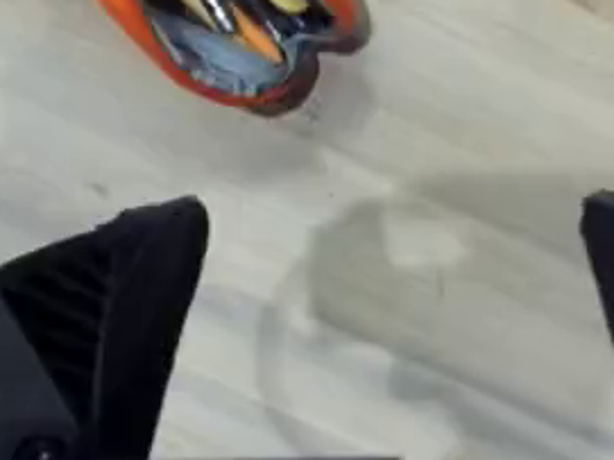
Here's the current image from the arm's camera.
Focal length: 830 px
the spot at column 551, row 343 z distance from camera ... 47.1cm.
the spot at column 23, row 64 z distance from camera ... 48.6cm.
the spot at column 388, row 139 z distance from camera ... 47.1cm.
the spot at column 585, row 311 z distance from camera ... 46.8cm.
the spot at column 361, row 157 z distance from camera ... 47.3cm.
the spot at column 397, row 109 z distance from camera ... 47.0cm.
